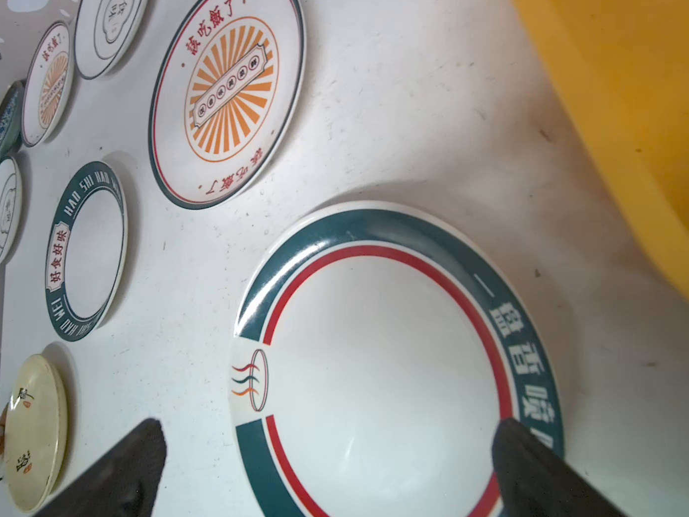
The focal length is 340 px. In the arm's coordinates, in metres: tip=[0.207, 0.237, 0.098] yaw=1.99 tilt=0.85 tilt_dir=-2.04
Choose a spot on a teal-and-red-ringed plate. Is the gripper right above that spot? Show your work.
Teal-and-red-ringed plate: pixel (370, 358)
Spot straight below the gripper: (431, 375)
Gap right in the picture: about -0.034 m
Gap up in the picture: about 0.005 m
Picture right, in the arm's axes = (cos(yaw), sin(yaw)) = (cos(1.99), sin(1.99)) = (-0.407, 0.913)
Picture up, in the arm's axes = (-sin(yaw), cos(yaw)) = (-0.913, -0.407)
Move = gap right * picture right + gap up * picture up = -0.034 * (-0.407, 0.913) + 0.005 * (-0.913, -0.407) = (0.009, -0.033) m
Goal = tip + move = (0.207, 0.237) + (0.009, -0.033) = (0.216, 0.204) m
Distance to move = sqrt(0.009^2 + (-0.033)^2) = 0.034 m
Lined up (within 0.02 m)? 0.034 >= 0.02, so no
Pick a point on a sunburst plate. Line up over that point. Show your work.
Sunburst plate: pixel (226, 85)
Spot straight below the gripper: (431, 375)
Gap right in the picture: about -0.157 m
Gap up in the picture: about 0.200 m
Picture right, in the arm's axes = (cos(yaw), sin(yaw)) = (cos(1.99), sin(1.99)) = (-0.407, 0.913)
Picture up, in the arm's axes = (-sin(yaw), cos(yaw)) = (-0.913, -0.407)
Move = gap right * picture right + gap up * picture up = -0.157 * (-0.407, 0.913) + 0.200 * (-0.913, -0.407) = (-0.119, -0.225) m
Goal = tip + move = (0.207, 0.237) + (-0.119, -0.225) = (0.088, 0.012) m
Distance to move = sqrt((-0.119)^2 + (-0.225)^2) = 0.255 m
Lined up to begin with (within 0.02 m)? 0.255 >= 0.02, so no
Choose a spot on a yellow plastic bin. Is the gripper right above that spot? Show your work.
Yellow plastic bin: pixel (680, 105)
Spot straight below the gripper: (431, 375)
Gap right in the picture: about 0.100 m
Gap up in the picture: about 0.102 m
Picture right, in the arm's axes = (cos(yaw), sin(yaw)) = (cos(1.99), sin(1.99)) = (-0.407, 0.913)
Picture up, in the arm's axes = (-sin(yaw), cos(yaw)) = (-0.913, -0.407)
Move = gap right * picture right + gap up * picture up = 0.100 * (-0.407, 0.913) + 0.102 * (-0.913, -0.407) = (-0.134, 0.050) m
Goal = tip + move = (0.207, 0.237) + (-0.134, 0.050) = (0.073, 0.287) m
Distance to move = sqrt((-0.134)^2 + 0.050^2) = 0.143 m
Lined up (within 0.02 m)? 0.143 >= 0.02, so no
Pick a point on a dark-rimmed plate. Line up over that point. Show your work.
Dark-rimmed plate: pixel (87, 250)
Spot straight below the gripper: (431, 375)
Gap right in the picture: about -0.381 m
Gap up in the picture: about 0.089 m
Picture right, in the arm's axes = (cos(yaw), sin(yaw)) = (cos(1.99), sin(1.99)) = (-0.407, 0.913)
Picture up, in the arm's axes = (-sin(yaw), cos(yaw)) = (-0.913, -0.407)
Move = gap right * picture right + gap up * picture up = -0.381 * (-0.407, 0.913) + 0.089 * (-0.913, -0.407) = (0.074, -0.384) m
Goal = tip + move = (0.207, 0.237) + (0.074, -0.384) = (0.281, -0.147) m
Distance to move = sqrt(0.074^2 + (-0.384)^2) = 0.391 m
Lined up to begin with (within 0.02 m)? 0.391 >= 0.02, so no
